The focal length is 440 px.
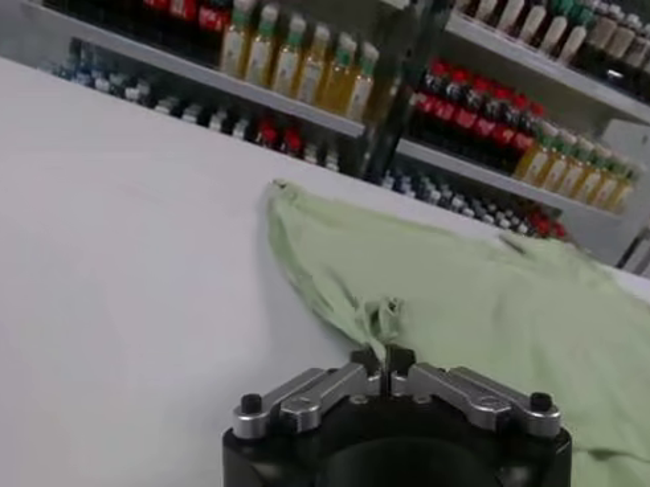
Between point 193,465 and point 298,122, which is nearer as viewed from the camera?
point 193,465

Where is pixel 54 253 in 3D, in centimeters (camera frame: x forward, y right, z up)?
(30.1, -17.9, -0.7)

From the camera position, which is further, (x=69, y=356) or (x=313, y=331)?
(x=313, y=331)

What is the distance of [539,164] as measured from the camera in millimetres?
1369

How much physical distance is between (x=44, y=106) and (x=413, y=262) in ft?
1.350

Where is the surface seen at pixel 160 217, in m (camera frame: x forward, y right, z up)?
(0.372, -0.135, 0.021)

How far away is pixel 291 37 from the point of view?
1183mm

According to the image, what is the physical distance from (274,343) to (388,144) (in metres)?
1.017

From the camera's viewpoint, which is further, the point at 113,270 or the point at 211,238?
the point at 211,238

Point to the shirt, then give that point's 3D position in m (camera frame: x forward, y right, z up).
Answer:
(527, 318), at (0.423, 0.204, -0.075)

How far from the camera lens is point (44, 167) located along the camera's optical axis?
1.239 ft

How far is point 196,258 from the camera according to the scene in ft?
1.122

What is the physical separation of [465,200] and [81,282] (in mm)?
1450

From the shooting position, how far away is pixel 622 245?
1.463 m

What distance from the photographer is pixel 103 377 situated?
23.4cm

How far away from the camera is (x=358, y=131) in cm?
126.5

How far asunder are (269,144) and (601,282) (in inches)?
37.87

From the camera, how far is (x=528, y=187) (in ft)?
4.464
